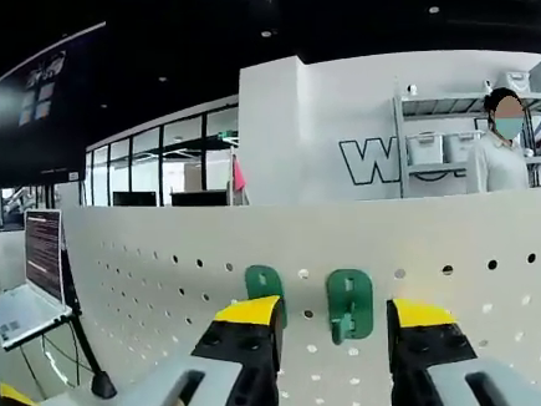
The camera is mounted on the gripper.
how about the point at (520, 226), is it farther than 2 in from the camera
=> Yep.
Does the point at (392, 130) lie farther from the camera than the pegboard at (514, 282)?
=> Yep.
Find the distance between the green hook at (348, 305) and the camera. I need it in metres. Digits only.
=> 0.132
